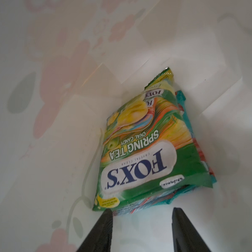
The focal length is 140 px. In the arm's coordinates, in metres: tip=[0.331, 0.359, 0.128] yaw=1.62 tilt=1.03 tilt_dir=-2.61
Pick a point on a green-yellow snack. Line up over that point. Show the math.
Green-yellow snack: pixel (139, 148)
Where the gripper would land: (195, 207)
Offset right in the image ≈ -0.037 m
Offset up in the image ≈ 0.063 m
Image right, in the arm's axes = (cos(yaw), sin(yaw)) = (cos(1.62), sin(1.62)) = (-0.049, 0.999)
Image up, in the arm's axes = (-sin(yaw), cos(yaw)) = (-0.999, -0.049)
Move = offset right × image right + offset up × image up = -0.037 × (-0.049, 0.999) + 0.063 × (-0.999, -0.049) = (-0.061, -0.040) m
Target = tip + move = (0.331, 0.359) + (-0.061, -0.040) = (0.270, 0.319) m
Length of the move = √((-0.061)² + (-0.040)²) = 0.073 m
Lined up to begin with (within 0.02 m)? 0.073 ≥ 0.02, so no
